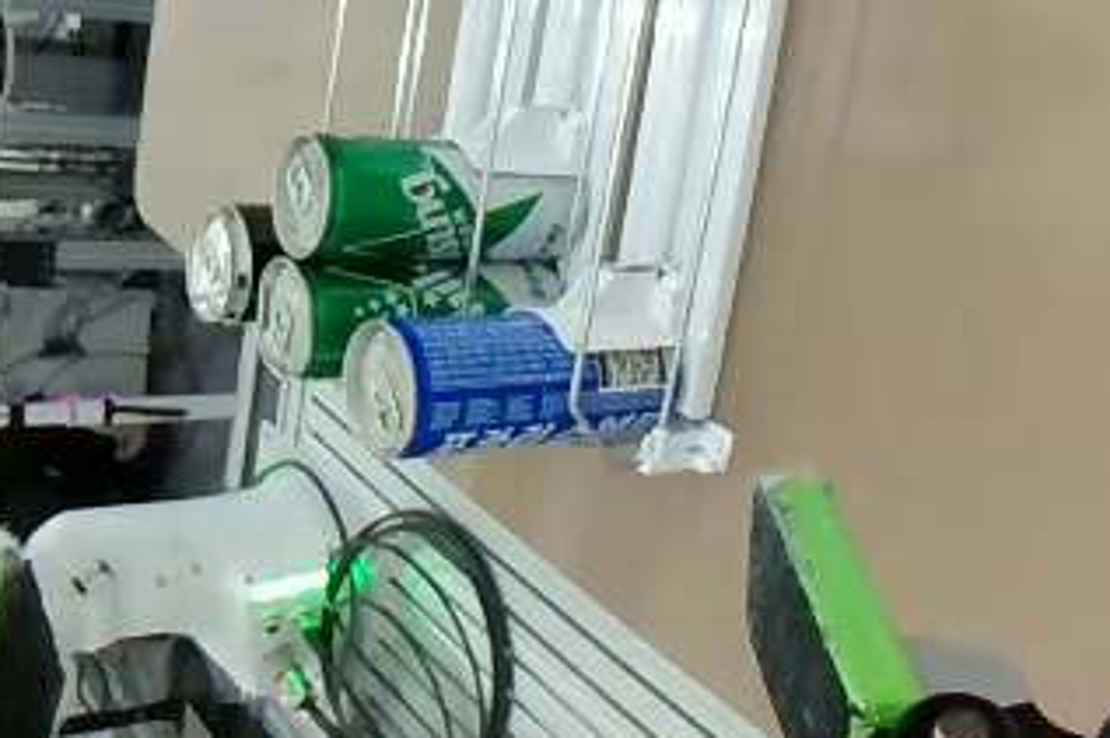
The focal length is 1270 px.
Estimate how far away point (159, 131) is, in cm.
105.2
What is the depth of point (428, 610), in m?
0.96
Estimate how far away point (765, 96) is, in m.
0.50
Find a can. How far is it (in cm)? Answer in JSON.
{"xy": [435, 386], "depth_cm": 44.9}
